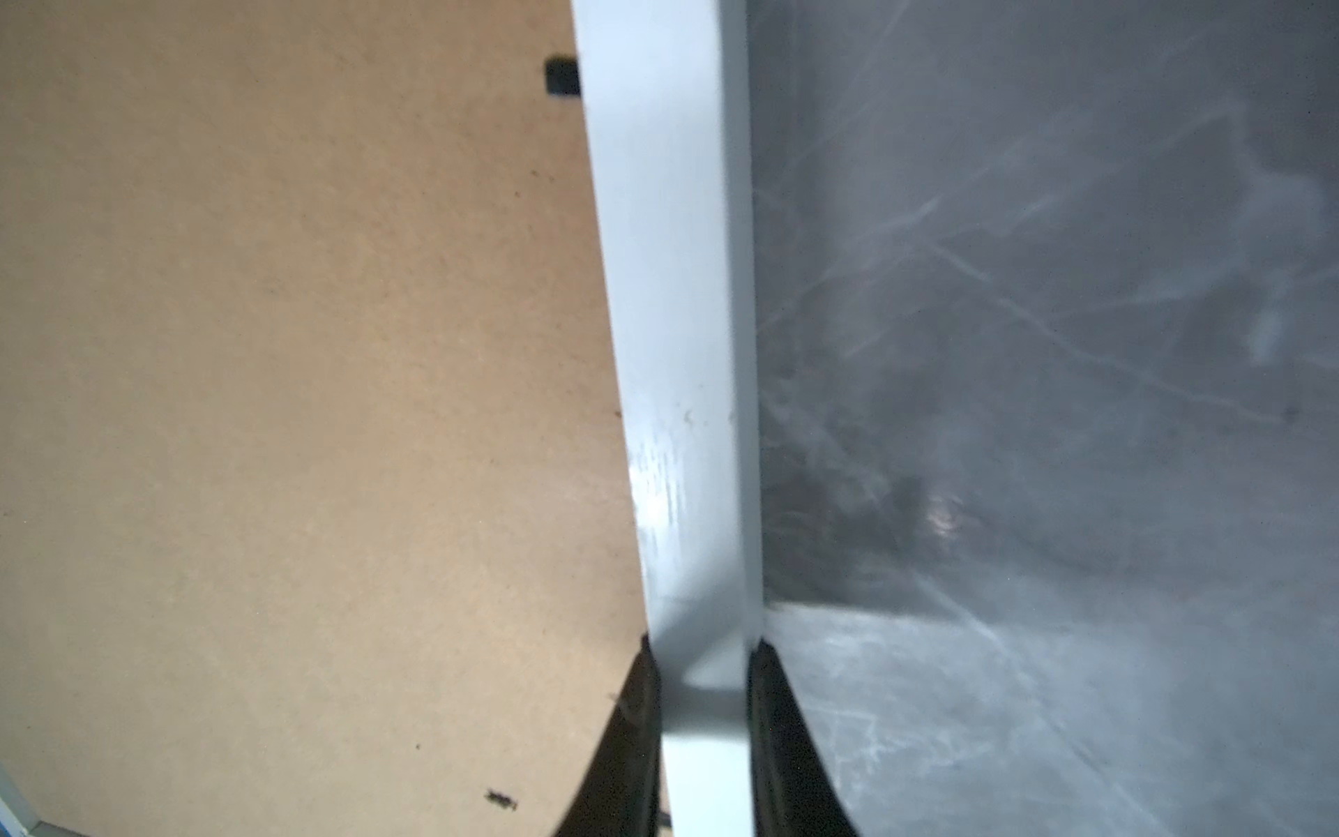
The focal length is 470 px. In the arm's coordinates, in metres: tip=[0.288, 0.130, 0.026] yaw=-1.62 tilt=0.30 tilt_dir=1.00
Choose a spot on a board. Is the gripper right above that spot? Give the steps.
Board: pixel (291, 364)
Spot straight below the gripper: (712, 615)
Gap right in the picture ≈ -0.100 m
Gap up in the picture ≈ 0.051 m
Picture right, in the arm's axes = (cos(yaw), sin(yaw)) = (cos(-1.62), sin(-1.62)) = (-0.049, -0.999)
Picture up, in the arm's axes = (-sin(yaw), cos(yaw)) = (0.999, -0.049)
Move = gap right * picture right + gap up * picture up = -0.100 * (-0.049, -0.999) + 0.051 * (0.999, -0.049) = (0.056, 0.097) m
Target = tip + move = (0.288, 0.130) + (0.056, 0.097) = (0.344, 0.227) m
Length of the move = sqrt(0.056^2 + 0.097^2) = 0.112 m
Lined up (within 0.02 m)? 0.112 >= 0.02, so no
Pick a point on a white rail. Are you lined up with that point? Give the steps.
White rail: pixel (674, 291)
Spot straight below the gripper: (712, 615)
Gap right in the picture ≈ 0.000 m
Gap up in the picture ≈ 0.071 m
Picture right, in the arm's axes = (cos(yaw), sin(yaw)) = (cos(-1.62), sin(-1.62)) = (-0.049, -0.999)
Picture up, in the arm's axes = (-sin(yaw), cos(yaw)) = (0.999, -0.049)
Move = gap right * picture right + gap up * picture up = 0.000 * (-0.049, -0.999) + 0.071 * (0.999, -0.049) = (0.071, -0.003) m
Target = tip + move = (0.288, 0.130) + (0.071, -0.003) = (0.359, 0.127) m
Length of the move = sqrt(0.071^2 + (-0.003)^2) = 0.071 m
Lined up (within 0.02 m)? 0.071 >= 0.02, so no
